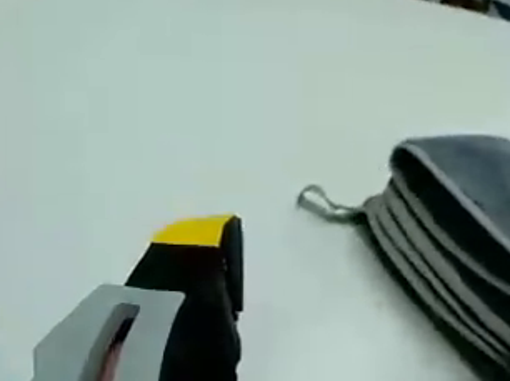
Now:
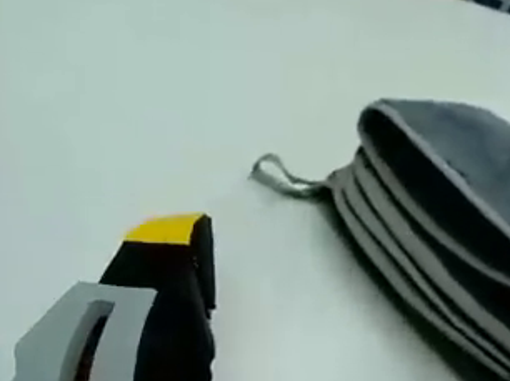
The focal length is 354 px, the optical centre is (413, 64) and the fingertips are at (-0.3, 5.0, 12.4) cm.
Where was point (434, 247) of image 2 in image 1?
[456, 265]
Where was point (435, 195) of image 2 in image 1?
[455, 221]
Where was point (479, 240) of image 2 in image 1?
[492, 259]
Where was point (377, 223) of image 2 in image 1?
[407, 244]
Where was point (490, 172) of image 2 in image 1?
[501, 199]
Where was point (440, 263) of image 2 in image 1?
[462, 279]
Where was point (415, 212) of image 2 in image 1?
[439, 235]
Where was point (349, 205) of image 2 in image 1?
[383, 229]
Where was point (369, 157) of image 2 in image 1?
[399, 188]
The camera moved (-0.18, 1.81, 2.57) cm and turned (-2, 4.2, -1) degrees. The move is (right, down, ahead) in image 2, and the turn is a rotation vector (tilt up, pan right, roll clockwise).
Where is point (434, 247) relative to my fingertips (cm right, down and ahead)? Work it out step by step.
In image 1: (456, 265)
Lens distortion: too large to triangulate
Estimated depth ≈ 13.7 cm
Right of the camera ≈ 0.9 cm
Down from the camera ≈ 7.8 cm
Offset = (right, down, depth) − fingertips = (0.9, 7.8, 13.7) − (-0.3, 5.0, 12.4) = (1.2, 2.8, 1.3) cm
Between the fingers? no
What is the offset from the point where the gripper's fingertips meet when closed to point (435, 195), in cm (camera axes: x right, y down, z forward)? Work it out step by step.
In image 1: (455, 221)
Lens distortion: too large to triangulate
Estimated depth ≈ 14.7 cm
Right of the camera ≈ 1.0 cm
Down from the camera ≈ 5.7 cm
Offset = (right, down, depth) − fingertips = (1.0, 5.7, 14.7) − (-0.3, 5.0, 12.4) = (1.3, 0.7, 2.3) cm
Between the fingers? no
